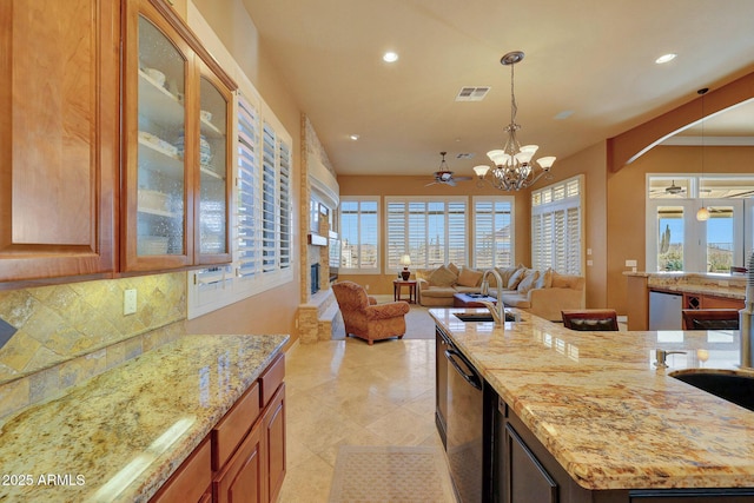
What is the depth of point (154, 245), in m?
1.119
